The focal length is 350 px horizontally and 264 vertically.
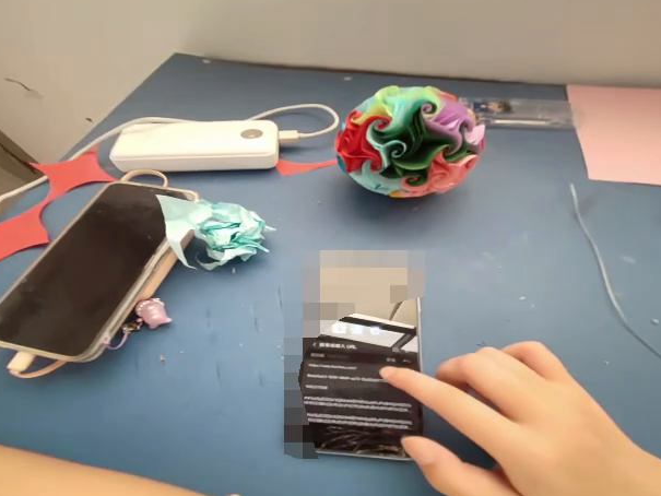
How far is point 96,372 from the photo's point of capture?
0.680 ft

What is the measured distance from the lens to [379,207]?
0.31 metres

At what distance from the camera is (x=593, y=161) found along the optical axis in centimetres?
34.5

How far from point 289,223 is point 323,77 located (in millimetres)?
318

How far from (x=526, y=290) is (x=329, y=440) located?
0.618 ft

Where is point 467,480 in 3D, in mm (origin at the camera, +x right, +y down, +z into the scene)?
(59, 132, 136)

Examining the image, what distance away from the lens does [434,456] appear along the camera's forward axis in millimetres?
140

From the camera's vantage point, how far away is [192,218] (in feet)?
0.79

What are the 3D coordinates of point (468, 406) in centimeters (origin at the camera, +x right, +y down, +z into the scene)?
(6.3, 9.6, 14.9)

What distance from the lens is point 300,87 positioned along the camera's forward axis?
17.83 inches

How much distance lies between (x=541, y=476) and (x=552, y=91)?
1.661 feet

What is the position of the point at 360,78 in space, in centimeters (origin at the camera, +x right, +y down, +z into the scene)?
(3.8, -28.4, 47.3)

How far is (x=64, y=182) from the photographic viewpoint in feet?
1.08

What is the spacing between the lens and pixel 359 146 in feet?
0.83

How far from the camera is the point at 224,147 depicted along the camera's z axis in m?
0.33

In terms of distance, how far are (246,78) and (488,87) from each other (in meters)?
0.30

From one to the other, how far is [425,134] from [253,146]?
16.5 cm

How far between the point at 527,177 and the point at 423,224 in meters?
0.12
